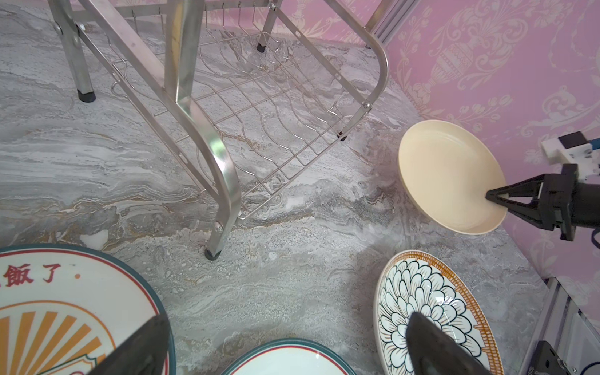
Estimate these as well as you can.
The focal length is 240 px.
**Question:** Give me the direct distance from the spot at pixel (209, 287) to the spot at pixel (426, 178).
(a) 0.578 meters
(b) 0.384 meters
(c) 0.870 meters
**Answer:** (b) 0.384 meters

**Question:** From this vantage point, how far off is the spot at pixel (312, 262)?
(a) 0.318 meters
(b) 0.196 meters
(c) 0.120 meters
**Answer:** (a) 0.318 meters

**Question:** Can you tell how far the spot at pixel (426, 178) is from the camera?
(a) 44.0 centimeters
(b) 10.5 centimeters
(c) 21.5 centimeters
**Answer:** (a) 44.0 centimeters

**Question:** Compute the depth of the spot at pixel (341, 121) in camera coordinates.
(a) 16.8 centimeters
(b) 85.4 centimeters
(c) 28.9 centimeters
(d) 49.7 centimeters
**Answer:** (d) 49.7 centimeters

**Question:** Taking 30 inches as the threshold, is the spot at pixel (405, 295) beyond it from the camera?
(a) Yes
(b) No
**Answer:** (b) No

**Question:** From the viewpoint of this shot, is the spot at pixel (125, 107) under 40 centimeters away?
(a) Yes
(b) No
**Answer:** (a) Yes

